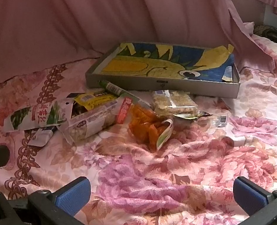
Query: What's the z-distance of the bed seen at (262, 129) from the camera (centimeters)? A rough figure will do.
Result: The depth is 40 centimeters.
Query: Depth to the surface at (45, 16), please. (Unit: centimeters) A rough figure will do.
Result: The camera is 65 centimeters from the surface at (45, 16).
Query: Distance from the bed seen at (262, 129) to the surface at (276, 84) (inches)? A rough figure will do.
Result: approx 7 inches
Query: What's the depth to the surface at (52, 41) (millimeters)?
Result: I'd estimate 683 millimeters.
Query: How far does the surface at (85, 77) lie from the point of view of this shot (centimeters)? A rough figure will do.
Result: Its depth is about 56 centimeters.
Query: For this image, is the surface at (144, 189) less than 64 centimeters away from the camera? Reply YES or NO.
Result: YES
